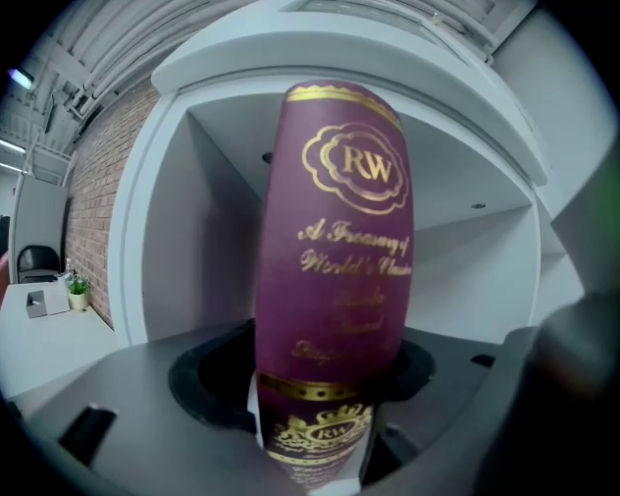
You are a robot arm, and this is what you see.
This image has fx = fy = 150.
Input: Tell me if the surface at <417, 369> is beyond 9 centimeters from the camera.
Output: no
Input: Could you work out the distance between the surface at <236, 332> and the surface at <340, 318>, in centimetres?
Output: It's about 8.0 centimeters.
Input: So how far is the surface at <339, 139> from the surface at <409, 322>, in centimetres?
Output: Roughly 29.3 centimeters in a straight line.
